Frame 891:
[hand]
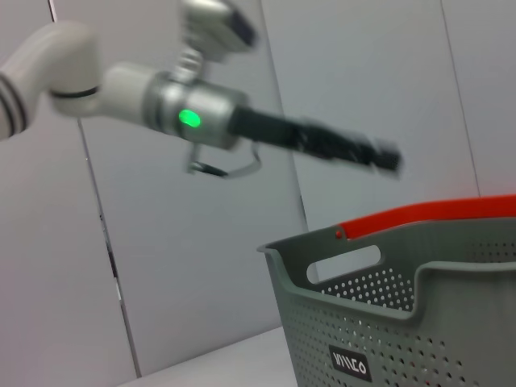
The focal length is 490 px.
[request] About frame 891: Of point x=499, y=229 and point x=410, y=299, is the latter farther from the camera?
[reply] Yes.
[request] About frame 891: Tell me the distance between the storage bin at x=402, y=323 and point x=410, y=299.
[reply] The segment joining the storage bin at x=402, y=323 and point x=410, y=299 has a length of 32.4 cm.
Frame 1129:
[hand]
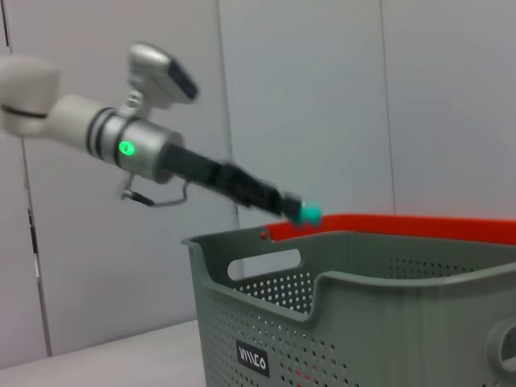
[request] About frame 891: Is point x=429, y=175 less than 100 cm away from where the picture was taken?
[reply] Yes.
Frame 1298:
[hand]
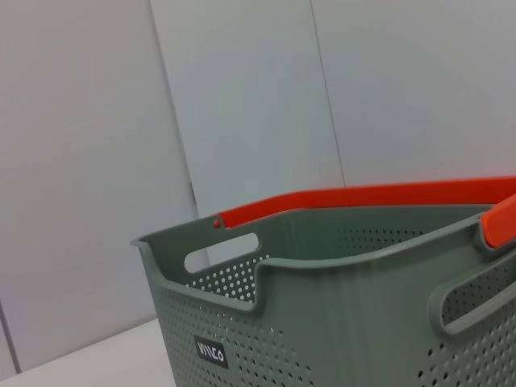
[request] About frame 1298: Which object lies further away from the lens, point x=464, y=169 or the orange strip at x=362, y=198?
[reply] Seen from the camera, of point x=464, y=169 and the orange strip at x=362, y=198 the further one is the orange strip at x=362, y=198.
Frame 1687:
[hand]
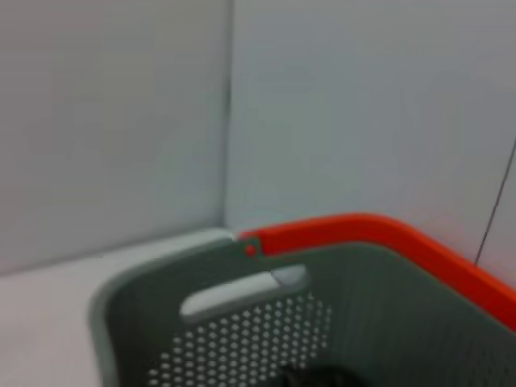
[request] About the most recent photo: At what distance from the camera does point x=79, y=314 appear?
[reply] The z-distance from the camera to point x=79, y=314 is 55.6 cm.
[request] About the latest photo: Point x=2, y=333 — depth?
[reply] From the lens, point x=2, y=333 is about 52.4 cm away.
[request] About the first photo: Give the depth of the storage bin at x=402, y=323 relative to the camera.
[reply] The storage bin at x=402, y=323 has a depth from the camera of 33.2 cm.
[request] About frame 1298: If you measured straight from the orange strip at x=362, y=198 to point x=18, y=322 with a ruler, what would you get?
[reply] Between the orange strip at x=362, y=198 and point x=18, y=322, the distance is 57.9 cm.
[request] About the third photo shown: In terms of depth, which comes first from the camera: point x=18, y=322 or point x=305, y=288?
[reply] Between point x=18, y=322 and point x=305, y=288, the one more in the foreground is point x=305, y=288.
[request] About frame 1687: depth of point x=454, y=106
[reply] The photo places point x=454, y=106 at a depth of 36.3 cm.
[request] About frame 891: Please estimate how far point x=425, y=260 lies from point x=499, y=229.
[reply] Taking depth into account, point x=425, y=260 and point x=499, y=229 are 11.1 cm apart.
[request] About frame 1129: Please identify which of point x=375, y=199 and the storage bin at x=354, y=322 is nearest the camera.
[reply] Depth-wise, of point x=375, y=199 and the storage bin at x=354, y=322, the nearer is the storage bin at x=354, y=322.
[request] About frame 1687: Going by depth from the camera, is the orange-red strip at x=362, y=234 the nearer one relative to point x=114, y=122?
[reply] Yes.
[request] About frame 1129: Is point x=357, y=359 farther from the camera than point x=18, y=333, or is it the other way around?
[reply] Between point x=357, y=359 and point x=18, y=333, the greater distance from the camera belongs to point x=18, y=333.
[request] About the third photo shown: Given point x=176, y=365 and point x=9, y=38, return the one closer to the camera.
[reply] Point x=176, y=365 and point x=9, y=38 differ in depth, and the closer of them is point x=176, y=365.
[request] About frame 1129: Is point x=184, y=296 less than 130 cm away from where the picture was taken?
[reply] Yes.
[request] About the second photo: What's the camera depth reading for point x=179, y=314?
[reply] The depth of point x=179, y=314 is 90.7 cm.
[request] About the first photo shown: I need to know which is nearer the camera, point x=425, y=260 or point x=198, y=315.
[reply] Out of point x=425, y=260 and point x=198, y=315, closest to the camera is point x=425, y=260.
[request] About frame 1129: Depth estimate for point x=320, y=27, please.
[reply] Point x=320, y=27 is at a depth of 71.1 cm.
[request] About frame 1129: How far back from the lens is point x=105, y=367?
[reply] Point x=105, y=367 lies at roughly 71.4 cm from the camera.
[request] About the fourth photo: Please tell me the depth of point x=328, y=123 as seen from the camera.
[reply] Point x=328, y=123 sits 48.7 cm from the camera.
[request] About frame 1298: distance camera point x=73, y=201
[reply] The z-distance from the camera to point x=73, y=201 is 83.0 cm.
